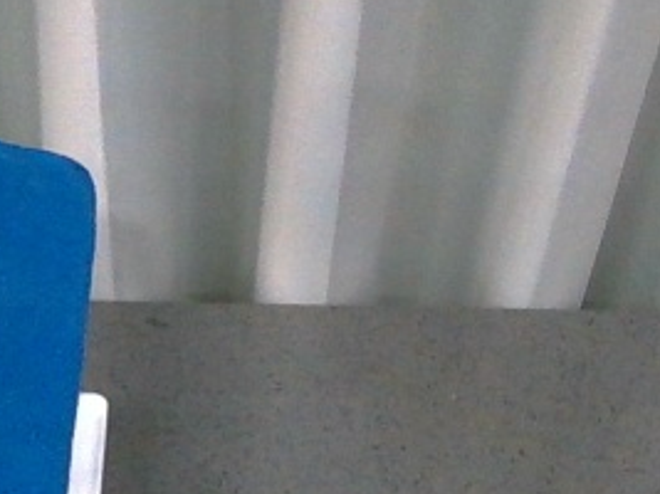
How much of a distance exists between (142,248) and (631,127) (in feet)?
1.058

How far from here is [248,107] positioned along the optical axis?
0.639 meters

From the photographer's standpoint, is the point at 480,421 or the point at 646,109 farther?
the point at 646,109

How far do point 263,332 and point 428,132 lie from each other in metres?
0.170

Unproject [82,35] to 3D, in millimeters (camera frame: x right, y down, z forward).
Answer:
(-142, -121, 558)

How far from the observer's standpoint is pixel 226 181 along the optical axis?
2.198 ft

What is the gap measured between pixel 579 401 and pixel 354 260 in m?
0.172

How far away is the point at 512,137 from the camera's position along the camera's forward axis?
0.662 m

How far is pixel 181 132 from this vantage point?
24.58 inches

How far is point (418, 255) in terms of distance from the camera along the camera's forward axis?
71.9 cm

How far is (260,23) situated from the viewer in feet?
1.997

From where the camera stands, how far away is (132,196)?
0.622 metres

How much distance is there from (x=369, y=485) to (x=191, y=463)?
95mm

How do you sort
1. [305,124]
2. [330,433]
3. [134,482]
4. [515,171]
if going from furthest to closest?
1. [515,171]
2. [305,124]
3. [330,433]
4. [134,482]

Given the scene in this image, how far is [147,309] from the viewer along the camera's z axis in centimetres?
65.3

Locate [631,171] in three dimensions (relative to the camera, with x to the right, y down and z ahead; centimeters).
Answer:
(20.1, -5.0, 70.3)

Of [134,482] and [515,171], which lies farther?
[515,171]

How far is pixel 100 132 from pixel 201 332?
0.480 ft

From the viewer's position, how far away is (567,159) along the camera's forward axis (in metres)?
0.640

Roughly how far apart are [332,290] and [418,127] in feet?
0.411

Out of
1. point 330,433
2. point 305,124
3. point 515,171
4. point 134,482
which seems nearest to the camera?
point 134,482

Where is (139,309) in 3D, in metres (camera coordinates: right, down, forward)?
(-0.128, 0.042, 0.652)

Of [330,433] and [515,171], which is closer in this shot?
[330,433]
